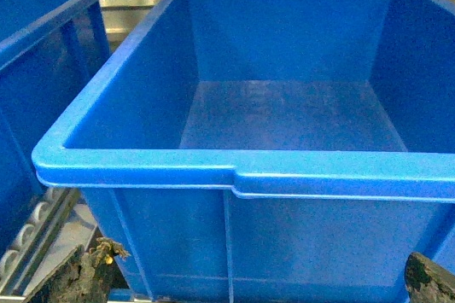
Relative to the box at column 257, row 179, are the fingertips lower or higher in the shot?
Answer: lower
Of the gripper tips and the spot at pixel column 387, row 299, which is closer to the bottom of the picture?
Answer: the spot at pixel column 387, row 299
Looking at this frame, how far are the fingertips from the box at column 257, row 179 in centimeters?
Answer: 7.0 cm
